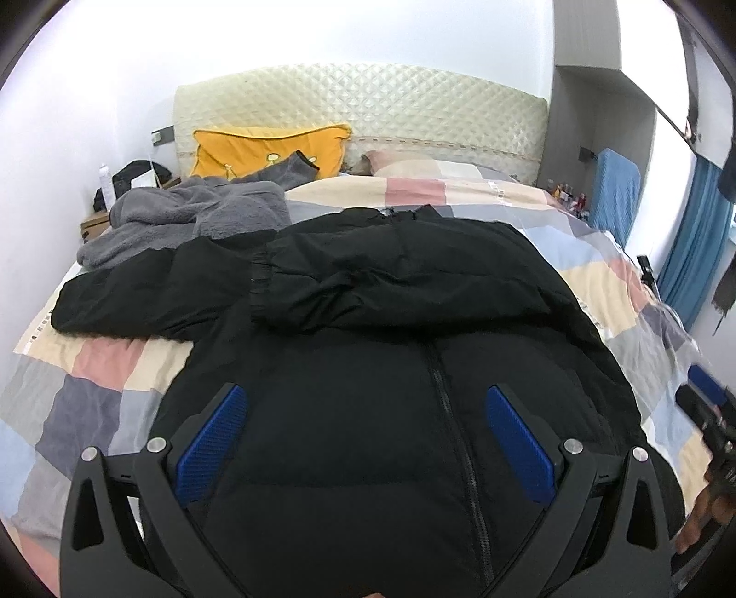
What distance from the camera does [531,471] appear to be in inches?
2.55

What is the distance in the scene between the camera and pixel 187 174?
99.0 centimetres

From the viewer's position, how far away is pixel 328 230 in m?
0.465

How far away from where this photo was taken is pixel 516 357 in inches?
10.14

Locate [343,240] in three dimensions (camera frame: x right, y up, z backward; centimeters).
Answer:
(-2.2, 7.1, -31.9)

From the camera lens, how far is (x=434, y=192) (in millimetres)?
733

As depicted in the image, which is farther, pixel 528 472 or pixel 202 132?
pixel 202 132

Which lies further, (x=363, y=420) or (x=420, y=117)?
(x=420, y=117)

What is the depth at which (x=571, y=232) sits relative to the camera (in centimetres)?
66.3

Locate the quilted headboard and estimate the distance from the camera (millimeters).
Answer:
[368, 106], 914 millimeters

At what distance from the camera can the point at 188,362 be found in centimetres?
27.3

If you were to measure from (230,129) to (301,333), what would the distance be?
39.50 inches

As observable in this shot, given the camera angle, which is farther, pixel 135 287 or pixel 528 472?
pixel 135 287

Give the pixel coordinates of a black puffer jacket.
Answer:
[391, 285]

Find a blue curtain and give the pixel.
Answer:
(695,249)

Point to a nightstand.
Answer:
(97, 221)

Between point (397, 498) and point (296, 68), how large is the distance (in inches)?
49.31

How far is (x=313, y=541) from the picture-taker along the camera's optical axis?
0.118 m

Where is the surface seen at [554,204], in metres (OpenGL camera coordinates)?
(0.707, 0.364, -0.823)

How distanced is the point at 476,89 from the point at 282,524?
1.362m

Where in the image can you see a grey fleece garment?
[193, 216]

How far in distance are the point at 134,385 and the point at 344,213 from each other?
45.5 cm

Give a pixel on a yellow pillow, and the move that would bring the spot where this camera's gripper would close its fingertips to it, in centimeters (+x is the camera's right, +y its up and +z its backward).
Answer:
[267,147], offset (-34.3, 59.4, -73.9)
